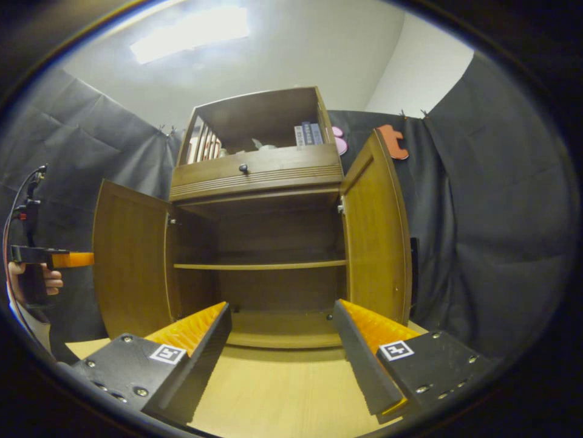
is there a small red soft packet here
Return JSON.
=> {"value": false}
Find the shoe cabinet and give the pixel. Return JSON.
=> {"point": [258, 243]}
